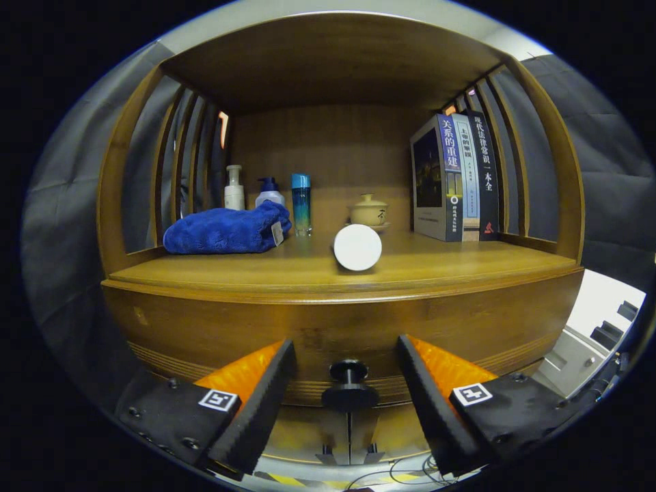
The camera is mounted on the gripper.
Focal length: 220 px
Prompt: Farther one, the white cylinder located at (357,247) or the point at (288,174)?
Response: the point at (288,174)

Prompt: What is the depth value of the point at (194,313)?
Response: I'd estimate 14.9cm.

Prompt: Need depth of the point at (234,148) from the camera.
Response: It's about 49.3cm away.

